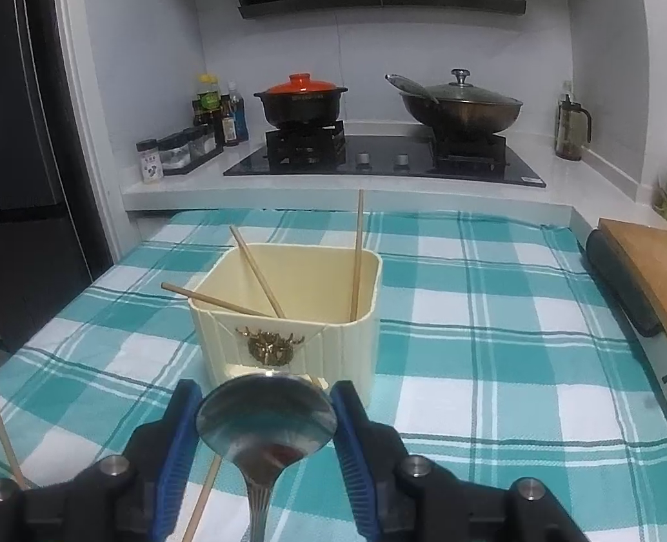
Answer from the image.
Of point (25, 310) and point (92, 339), nearest the camera position is point (92, 339).
Relative to the camera, point (533, 510) sits at a depth of 6.1 cm.
Between point (425, 192) and point (535, 110), the greater distance from the camera belongs to point (535, 110).
The distance from point (186, 109) to point (425, 192) is 82.6 cm.
